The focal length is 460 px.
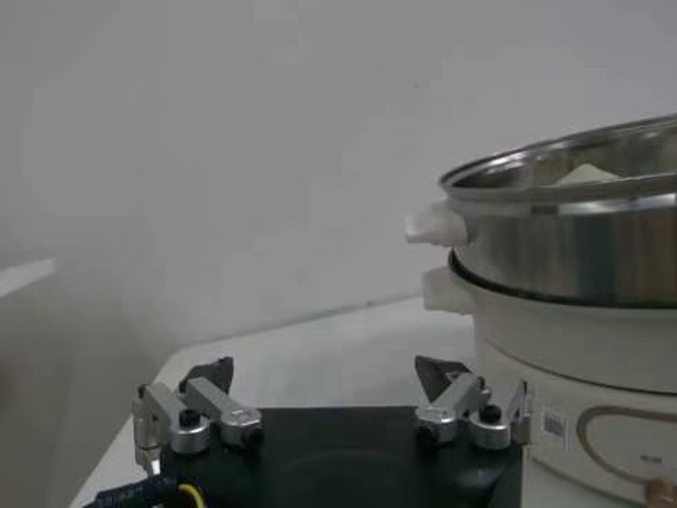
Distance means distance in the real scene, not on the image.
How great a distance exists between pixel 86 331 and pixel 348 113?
57.7 cm

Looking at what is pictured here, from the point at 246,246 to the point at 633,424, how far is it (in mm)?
572

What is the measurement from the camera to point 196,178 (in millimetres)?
711

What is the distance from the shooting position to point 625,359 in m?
0.278

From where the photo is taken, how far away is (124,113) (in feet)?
2.239

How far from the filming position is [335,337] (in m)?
0.672

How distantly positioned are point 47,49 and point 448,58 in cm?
60.6

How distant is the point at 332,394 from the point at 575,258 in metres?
0.322

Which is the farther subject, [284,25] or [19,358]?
[19,358]

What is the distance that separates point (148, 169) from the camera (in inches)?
27.66

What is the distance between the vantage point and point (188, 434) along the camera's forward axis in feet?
0.491

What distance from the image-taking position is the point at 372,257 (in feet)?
2.471

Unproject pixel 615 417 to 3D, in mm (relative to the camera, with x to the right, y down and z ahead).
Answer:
(167, 99, 288)

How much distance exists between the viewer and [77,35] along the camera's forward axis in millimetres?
654

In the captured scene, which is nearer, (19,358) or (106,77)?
(106,77)

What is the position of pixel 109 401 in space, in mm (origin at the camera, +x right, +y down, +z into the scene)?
(-418, 268, 789)

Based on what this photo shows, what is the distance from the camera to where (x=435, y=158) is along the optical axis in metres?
0.722

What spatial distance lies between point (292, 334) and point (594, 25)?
63.4 cm

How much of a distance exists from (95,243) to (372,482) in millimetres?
725

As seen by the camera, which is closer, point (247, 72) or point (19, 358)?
point (247, 72)

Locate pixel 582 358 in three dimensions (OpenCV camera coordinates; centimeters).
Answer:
(15.0, 6.5, 29.4)
